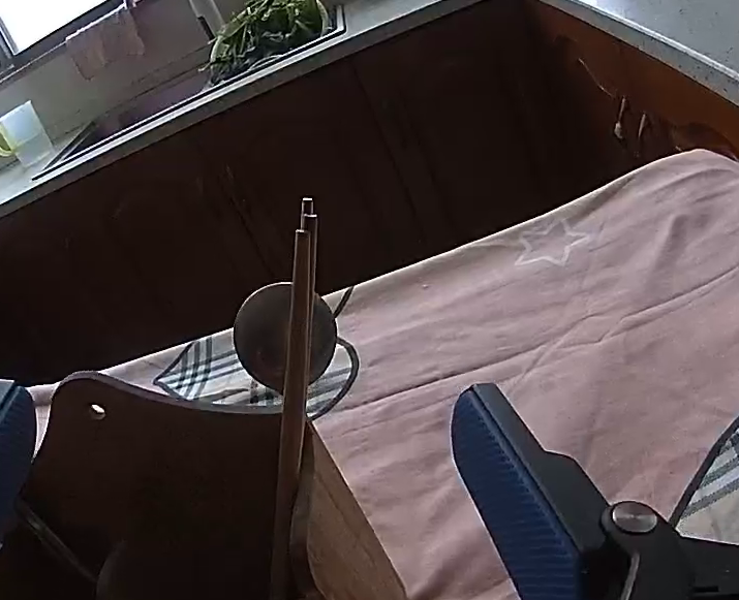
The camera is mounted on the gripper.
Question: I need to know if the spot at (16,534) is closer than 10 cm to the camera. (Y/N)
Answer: N.

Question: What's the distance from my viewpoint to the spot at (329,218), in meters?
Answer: Maybe 1.360 m.

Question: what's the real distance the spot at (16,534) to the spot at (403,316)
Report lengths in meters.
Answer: About 0.321 m.

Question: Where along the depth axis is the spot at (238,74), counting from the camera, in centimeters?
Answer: 131.4 cm.

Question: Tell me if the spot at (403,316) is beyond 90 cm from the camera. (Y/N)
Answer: N.

